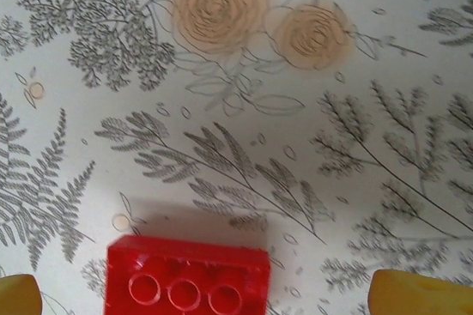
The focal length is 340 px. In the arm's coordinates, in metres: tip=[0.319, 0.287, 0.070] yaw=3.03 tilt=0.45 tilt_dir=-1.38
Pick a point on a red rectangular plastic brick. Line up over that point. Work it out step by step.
Red rectangular plastic brick: at (176, 286)
Where the gripper would land: (217, 250)
Gap right in the picture ≈ -0.017 m
Gap up in the picture ≈ -0.014 m
Picture right, in the arm's axes = (cos(yaw), sin(yaw)) = (cos(3.03), sin(3.03)) = (-0.994, 0.111)
Picture up, in the arm's axes = (-sin(yaw), cos(yaw)) = (-0.111, -0.994)
Move = gap right × picture right + gap up × picture up = -0.017 × (-0.994, 0.111) + (-0.014) × (-0.111, -0.994) = (0.018, 0.012) m
Target = tip + move = (0.319, 0.287) + (0.018, 0.012) = (0.337, 0.299) m
Distance to move = √(0.018² + 0.012²) = 0.022 m
Already lined up (within 0.02 m)? 0.022 ≥ 0.02, so no
